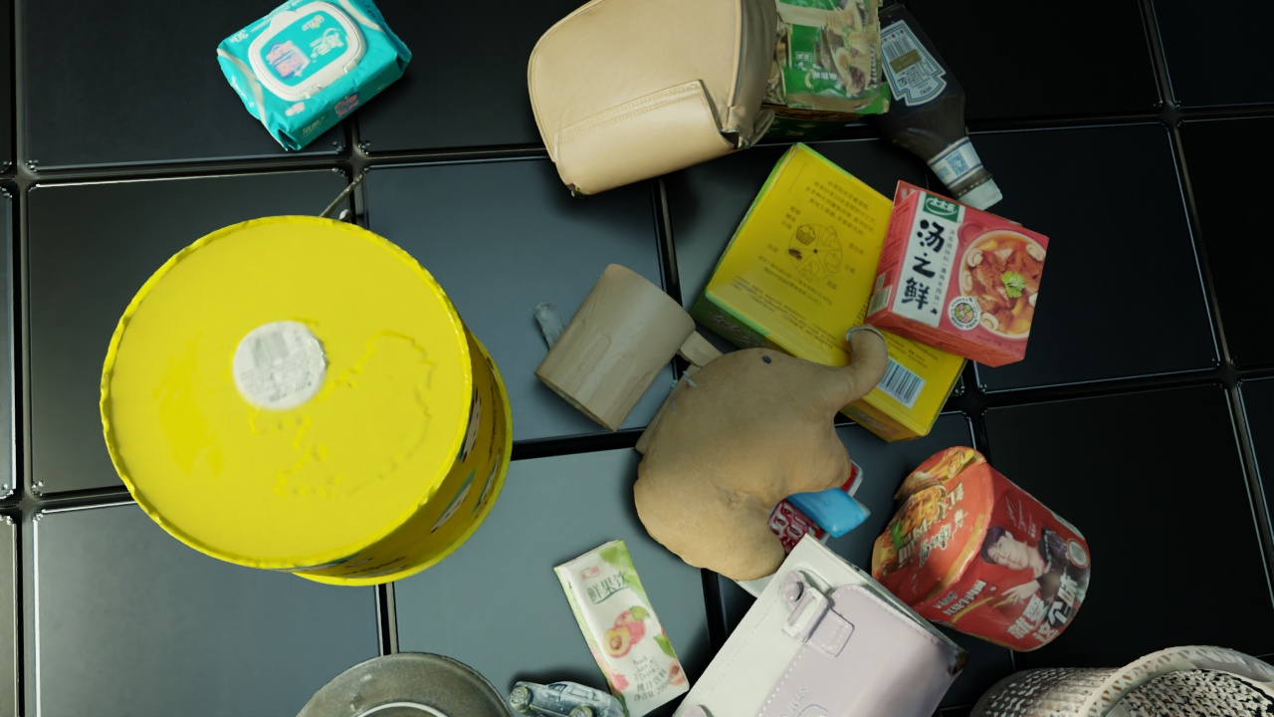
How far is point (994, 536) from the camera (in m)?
0.64
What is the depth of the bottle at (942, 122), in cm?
80.3
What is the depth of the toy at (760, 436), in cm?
67.9
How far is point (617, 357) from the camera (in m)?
0.67
